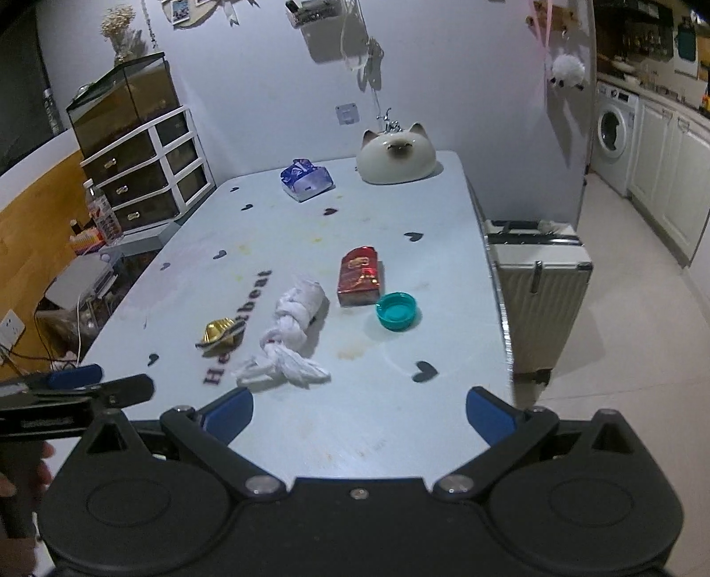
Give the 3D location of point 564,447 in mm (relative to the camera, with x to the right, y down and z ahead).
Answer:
(55, 38, 72)

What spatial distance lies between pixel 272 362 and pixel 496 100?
0.790 metres

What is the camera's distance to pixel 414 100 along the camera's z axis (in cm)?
70.8

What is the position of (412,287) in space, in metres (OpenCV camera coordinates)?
(0.067, -0.029, 0.441)

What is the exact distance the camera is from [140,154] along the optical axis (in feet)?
2.150

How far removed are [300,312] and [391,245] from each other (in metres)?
0.207

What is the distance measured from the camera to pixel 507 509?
0.150ft

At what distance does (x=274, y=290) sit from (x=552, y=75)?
79.9cm

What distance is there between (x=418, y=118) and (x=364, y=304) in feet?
1.937

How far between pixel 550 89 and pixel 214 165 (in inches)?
39.47

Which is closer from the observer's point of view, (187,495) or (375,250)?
(187,495)

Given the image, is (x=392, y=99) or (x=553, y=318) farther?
(x=553, y=318)

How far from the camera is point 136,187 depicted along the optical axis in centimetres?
72.0

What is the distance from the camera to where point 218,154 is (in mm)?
878

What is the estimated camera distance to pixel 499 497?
0.161ft

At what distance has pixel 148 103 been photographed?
61.4 centimetres

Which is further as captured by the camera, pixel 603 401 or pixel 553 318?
pixel 603 401

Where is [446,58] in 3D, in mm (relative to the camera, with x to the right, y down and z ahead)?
(202, -601, 609)

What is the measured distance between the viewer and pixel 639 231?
5.100ft

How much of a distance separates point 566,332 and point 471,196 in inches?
22.62

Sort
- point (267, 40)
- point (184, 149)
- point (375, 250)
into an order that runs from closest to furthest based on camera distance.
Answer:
1. point (375, 250)
2. point (267, 40)
3. point (184, 149)

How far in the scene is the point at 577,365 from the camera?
107.4cm

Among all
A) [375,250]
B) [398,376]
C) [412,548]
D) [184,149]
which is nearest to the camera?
[412,548]
